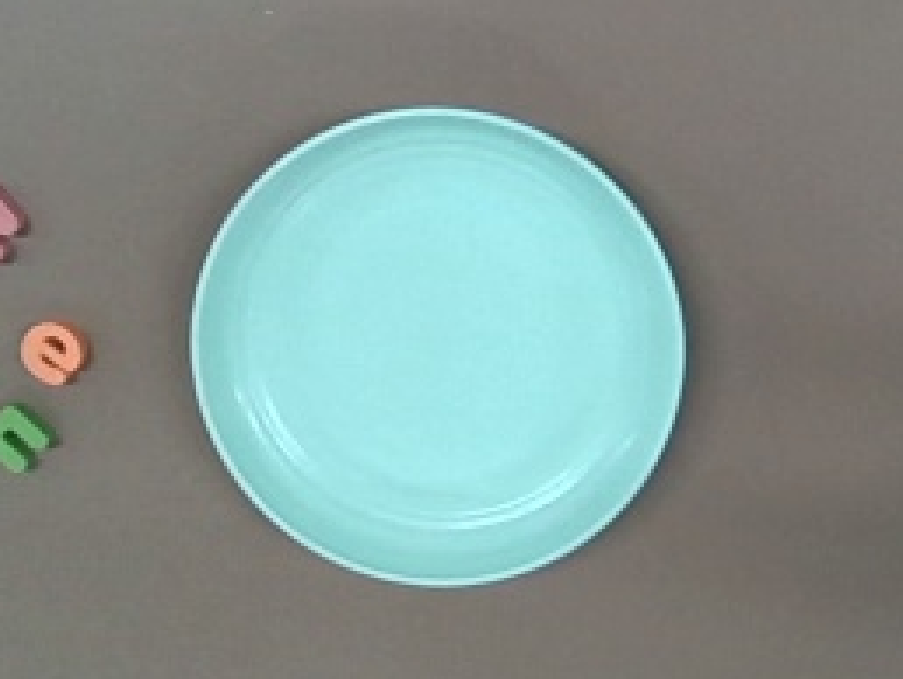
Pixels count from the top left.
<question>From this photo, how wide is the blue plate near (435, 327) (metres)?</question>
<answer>0.20</answer>
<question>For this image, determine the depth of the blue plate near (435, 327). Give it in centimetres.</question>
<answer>56</answer>
